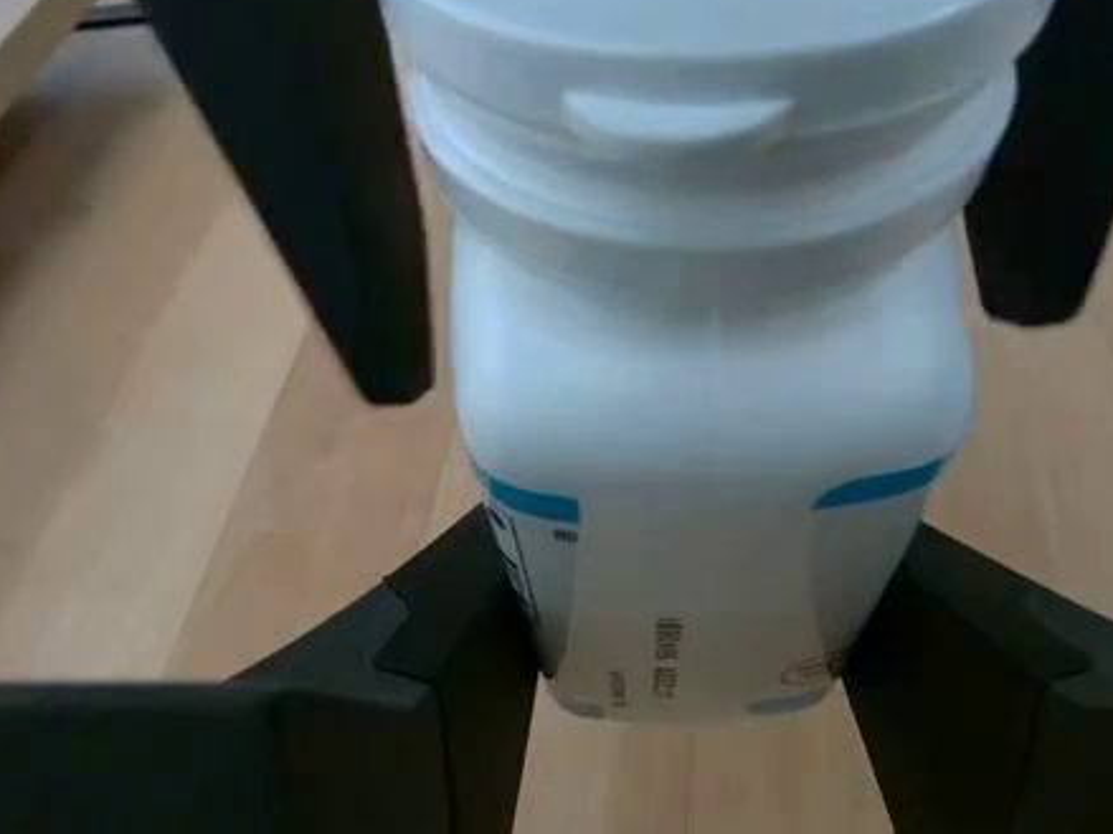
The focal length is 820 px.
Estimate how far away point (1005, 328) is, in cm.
16.6
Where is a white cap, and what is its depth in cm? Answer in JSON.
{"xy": [645, 34], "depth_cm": 4.0}
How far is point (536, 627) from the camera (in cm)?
8.0
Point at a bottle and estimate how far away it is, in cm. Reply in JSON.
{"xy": [713, 89], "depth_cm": 4.1}
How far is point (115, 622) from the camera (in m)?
0.167
